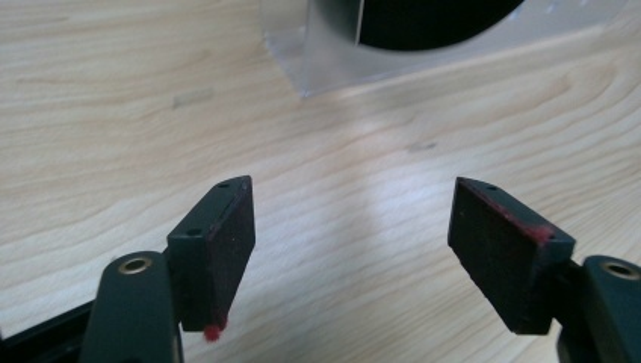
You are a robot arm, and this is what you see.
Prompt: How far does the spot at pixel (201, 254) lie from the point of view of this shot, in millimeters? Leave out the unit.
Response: 69

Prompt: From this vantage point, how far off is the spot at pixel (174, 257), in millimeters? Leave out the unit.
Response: 69

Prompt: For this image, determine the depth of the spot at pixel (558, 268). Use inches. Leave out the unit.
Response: 2.7

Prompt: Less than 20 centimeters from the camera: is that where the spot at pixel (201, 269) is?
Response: yes

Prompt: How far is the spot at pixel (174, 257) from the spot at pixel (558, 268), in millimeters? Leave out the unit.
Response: 82

